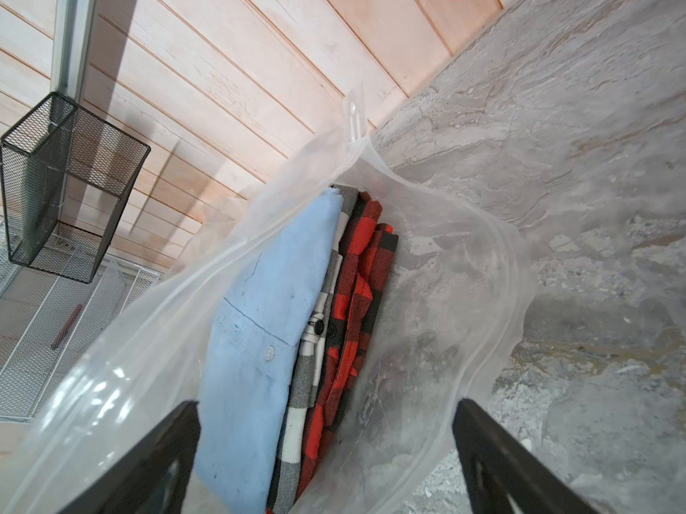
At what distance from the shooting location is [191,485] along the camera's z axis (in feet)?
0.890

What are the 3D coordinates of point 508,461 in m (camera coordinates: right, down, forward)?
(0.039, 0.045, 0.071)

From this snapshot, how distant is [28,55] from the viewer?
14.84 inches

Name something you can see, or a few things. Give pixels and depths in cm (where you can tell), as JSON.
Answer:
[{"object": "grey-white check shirt", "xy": [307, 357], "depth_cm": 24.3}, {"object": "red-black check shirt", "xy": [357, 290], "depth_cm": 26.1}, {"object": "light blue shirt", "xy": [263, 311], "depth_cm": 25.8}, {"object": "black mesh basket", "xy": [63, 192]}]

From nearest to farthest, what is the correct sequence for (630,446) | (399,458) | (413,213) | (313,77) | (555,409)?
(630,446), (555,409), (399,458), (413,213), (313,77)

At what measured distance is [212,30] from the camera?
0.368 m

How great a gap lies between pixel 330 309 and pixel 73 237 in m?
0.692

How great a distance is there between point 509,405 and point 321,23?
42.5 centimetres

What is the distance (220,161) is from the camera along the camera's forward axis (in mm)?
525

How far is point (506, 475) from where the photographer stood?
7.2cm

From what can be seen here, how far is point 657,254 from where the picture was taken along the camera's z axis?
0.168m

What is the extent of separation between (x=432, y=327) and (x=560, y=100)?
0.203 metres

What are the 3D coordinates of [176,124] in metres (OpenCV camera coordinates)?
(-0.281, -0.207, 0.467)

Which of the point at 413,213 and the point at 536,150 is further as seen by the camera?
the point at 413,213

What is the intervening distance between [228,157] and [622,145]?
1.711 ft

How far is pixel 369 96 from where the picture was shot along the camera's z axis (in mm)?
427

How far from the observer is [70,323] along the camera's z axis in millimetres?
607

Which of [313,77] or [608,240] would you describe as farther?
[313,77]
